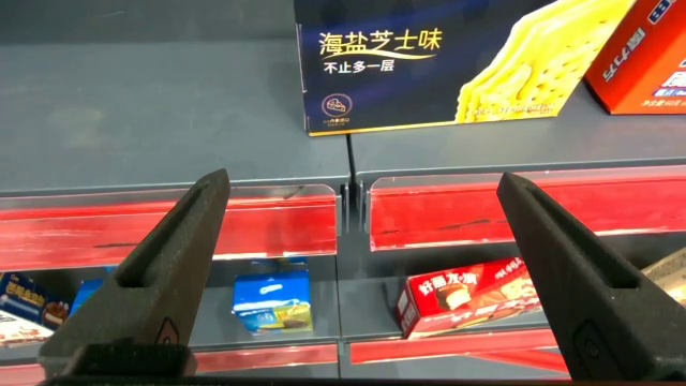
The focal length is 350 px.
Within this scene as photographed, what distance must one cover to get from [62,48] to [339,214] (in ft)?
0.845

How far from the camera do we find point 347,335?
0.513 m

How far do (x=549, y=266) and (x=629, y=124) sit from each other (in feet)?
0.591

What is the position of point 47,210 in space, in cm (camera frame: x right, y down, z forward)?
(-16.1, 0.9, 18.8)

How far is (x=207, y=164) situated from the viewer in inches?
7.88

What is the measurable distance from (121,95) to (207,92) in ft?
0.192

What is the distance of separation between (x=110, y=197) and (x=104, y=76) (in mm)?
113

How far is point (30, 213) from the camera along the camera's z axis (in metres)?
0.186

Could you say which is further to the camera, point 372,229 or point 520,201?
point 372,229

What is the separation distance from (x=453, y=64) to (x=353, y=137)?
0.223ft

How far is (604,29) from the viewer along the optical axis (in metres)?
0.169

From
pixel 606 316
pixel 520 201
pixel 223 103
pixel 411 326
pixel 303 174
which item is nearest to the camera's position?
pixel 606 316

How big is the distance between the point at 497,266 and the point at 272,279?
297 mm

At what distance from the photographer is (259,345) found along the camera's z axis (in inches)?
19.95

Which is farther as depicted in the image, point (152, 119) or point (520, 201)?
point (152, 119)

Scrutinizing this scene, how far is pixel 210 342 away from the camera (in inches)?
19.86

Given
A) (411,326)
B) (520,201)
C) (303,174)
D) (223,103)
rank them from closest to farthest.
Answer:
(520,201), (303,174), (223,103), (411,326)

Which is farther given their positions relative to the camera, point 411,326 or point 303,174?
point 411,326

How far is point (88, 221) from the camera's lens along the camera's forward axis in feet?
0.625

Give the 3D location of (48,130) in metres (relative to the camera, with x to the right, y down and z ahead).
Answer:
(-0.185, -0.041, 0.217)

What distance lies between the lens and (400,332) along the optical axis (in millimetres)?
505

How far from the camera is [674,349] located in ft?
0.208

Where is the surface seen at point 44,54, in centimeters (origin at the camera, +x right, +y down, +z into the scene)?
(-22.7, -10.7, 26.2)
